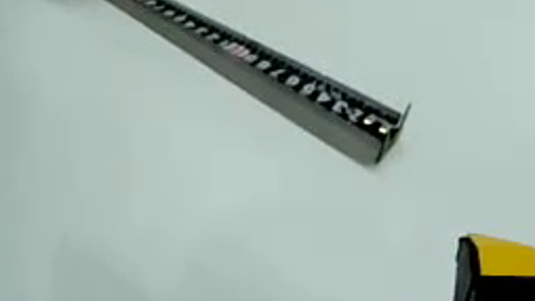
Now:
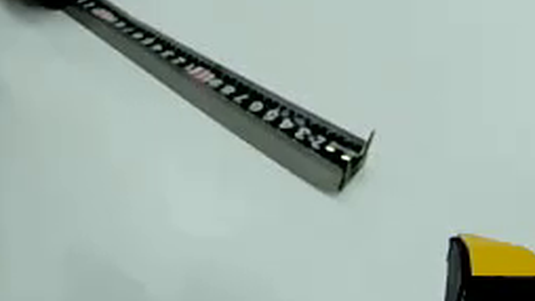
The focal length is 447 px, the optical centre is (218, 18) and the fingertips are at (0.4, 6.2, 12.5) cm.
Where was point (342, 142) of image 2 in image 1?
[379, 115]
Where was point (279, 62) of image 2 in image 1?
[311, 38]
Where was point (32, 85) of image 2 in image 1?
[59, 62]
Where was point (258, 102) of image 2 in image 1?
[294, 76]
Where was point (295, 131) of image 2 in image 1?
[333, 104]
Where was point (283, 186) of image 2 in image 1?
[318, 160]
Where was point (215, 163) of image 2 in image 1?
[253, 136]
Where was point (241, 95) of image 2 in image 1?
[277, 70]
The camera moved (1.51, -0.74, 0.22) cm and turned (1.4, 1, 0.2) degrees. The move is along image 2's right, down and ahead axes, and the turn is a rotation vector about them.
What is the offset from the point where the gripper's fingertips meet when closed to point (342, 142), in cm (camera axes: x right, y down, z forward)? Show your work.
Same point in image 1: (379, 115)
Lens distortion: too large to triangulate
Depth ≈ 20.3 cm
Right of the camera ≈ 5.9 cm
Down from the camera ≈ 6.0 cm
From the fingertips = (right, down, depth) − fingertips = (5.9, 6.0, 20.3) − (0.4, 6.2, 12.5) = (5.5, -0.2, 7.8) cm
Between the fingers? no
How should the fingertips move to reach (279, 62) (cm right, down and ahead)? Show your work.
Same point in image 1: (311, 38)
Lens distortion: small
Corrected for the turn = (311, 38) rotated by (-1.4, -1, -0.2) degrees = (303, 49)
Shift in x = 303 − 279 = 24 px
Pixels from centre = 303 − 218 = 85 px
Depth = (focal length × move right − pixels from centre × move ahead) ÷ shift = (447 × 1.51 − 85 × 0.22) ÷ 24 = (674.97 − 18.7) ÷ 24 = 656.27 ÷ 24 = 27.3 cm
Right of the camera = (x − centre x) × depth ÷ focal length = (279 − 218) × 27.3 ÷ 447 = 3.7 cm
Down from the camera = (y − centre y) × depth ÷ focal length = (62 − 18) × 27.3 ÷ 447 = 2.7 cm
From the fingertips = (right, down, depth) − fingertips = (3.7, 2.7, 27.3) − (0.4, 6.2, 12.5) = (3.3, -3.5, 14.8) cm
Between the fingers? no
